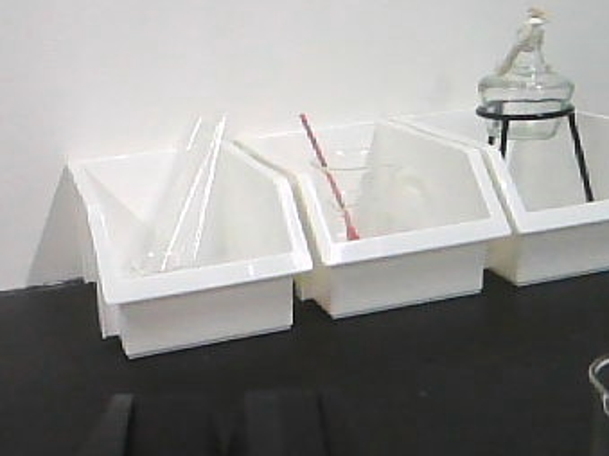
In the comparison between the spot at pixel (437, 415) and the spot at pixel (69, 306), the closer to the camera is the spot at pixel (437, 415).
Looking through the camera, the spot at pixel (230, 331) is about six hundred sixty-two millimetres away.
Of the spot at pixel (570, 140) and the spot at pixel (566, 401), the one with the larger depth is the spot at pixel (570, 140).
